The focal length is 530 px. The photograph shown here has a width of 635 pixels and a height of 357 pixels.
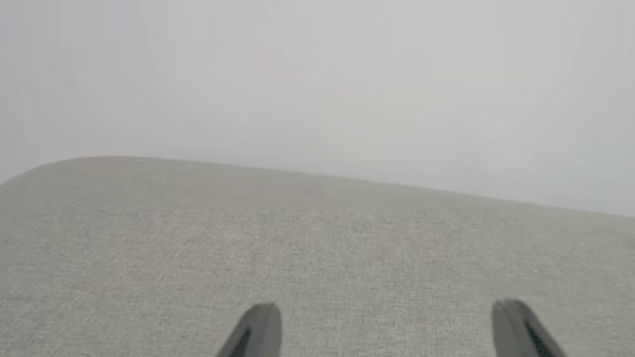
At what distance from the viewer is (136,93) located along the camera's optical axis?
28.37 inches

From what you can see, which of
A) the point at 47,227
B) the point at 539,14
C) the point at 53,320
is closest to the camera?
the point at 53,320

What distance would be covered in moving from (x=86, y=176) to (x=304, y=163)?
0.286 meters

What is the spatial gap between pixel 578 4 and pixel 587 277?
1.281ft

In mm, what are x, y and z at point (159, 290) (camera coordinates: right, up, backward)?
(-99, -71, -348)

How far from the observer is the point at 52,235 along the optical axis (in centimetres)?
41.8

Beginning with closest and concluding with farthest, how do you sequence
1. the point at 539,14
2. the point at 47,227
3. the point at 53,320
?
the point at 53,320, the point at 47,227, the point at 539,14

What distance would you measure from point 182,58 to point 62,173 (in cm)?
22.9

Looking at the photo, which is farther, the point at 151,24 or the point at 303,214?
the point at 151,24

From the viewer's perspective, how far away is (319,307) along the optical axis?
1.087 feet

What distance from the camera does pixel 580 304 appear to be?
1.117ft

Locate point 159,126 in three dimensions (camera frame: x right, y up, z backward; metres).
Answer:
(-0.201, 0.066, -0.736)

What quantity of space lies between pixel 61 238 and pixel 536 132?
558mm

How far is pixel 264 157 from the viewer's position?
0.737 meters

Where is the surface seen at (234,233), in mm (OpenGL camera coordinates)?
(-62, -42, -417)

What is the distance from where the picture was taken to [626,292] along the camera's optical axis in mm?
359

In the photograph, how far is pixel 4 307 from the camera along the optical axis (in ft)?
1.104

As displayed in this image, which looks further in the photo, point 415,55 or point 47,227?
point 415,55

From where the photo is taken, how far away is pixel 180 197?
480 mm

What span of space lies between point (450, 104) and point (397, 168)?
11.0cm

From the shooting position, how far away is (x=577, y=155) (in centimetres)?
69.4

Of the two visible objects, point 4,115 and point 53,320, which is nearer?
point 53,320

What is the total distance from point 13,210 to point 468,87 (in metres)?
0.505
